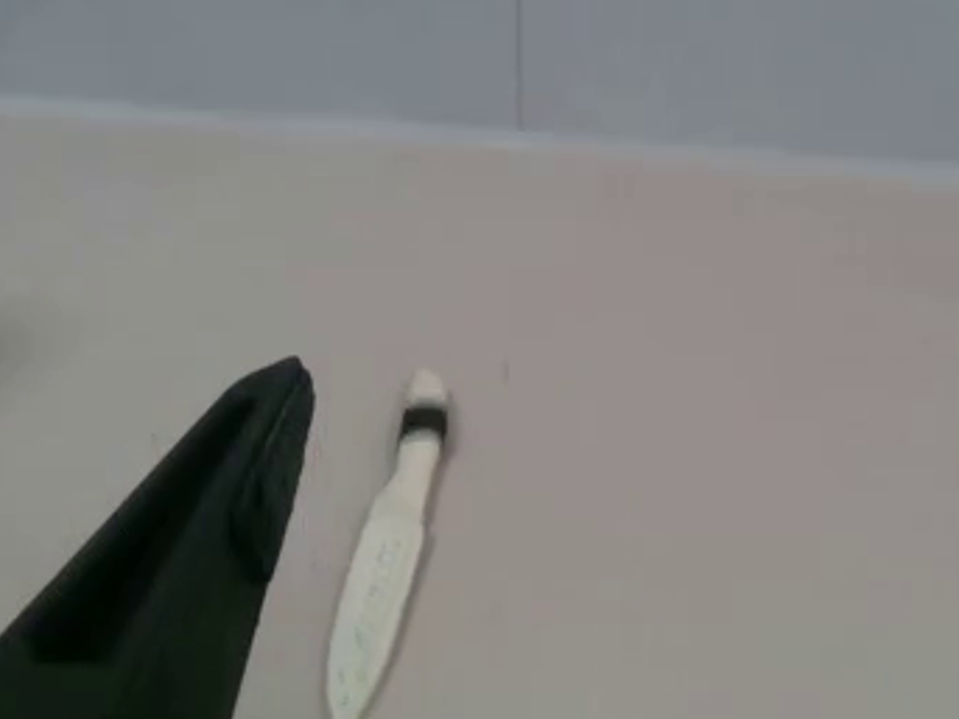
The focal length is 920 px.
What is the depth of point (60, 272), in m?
0.532
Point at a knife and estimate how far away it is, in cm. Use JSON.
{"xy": [390, 552], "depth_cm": 37.5}
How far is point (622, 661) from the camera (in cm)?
34.8
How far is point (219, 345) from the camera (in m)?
0.482
